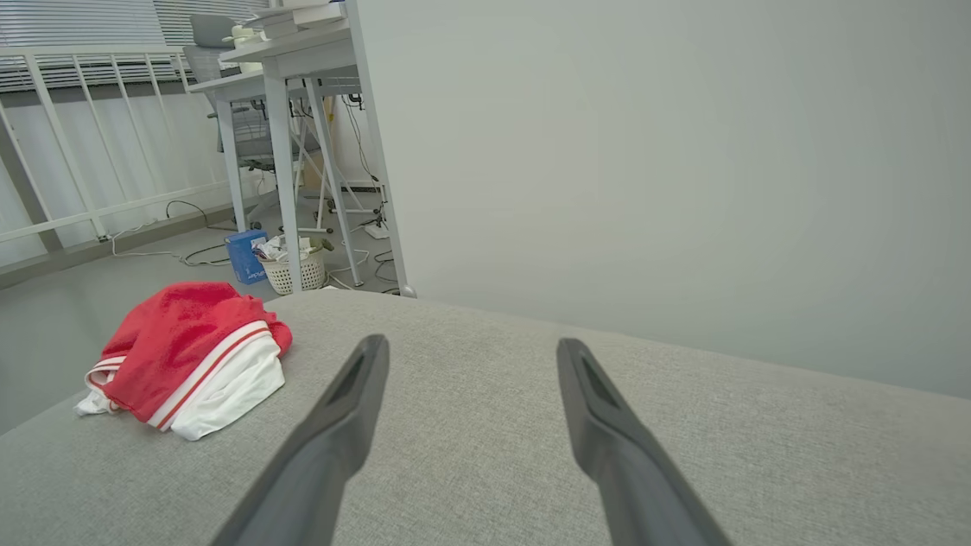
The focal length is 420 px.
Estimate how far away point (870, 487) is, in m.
0.233
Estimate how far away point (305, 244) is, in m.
1.734
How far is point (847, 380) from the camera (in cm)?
33.4
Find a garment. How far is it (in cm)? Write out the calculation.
Position in the image: (186, 366)
Edges: (111, 339), (285, 379)
Size in the image = √((285 - 111)² + (379 - 339)²) = 179 px
True size ≈ 17.1 cm
Distance = focal length × true size / size in the image = 420 × 17.1 / 179 = 40.1 cm
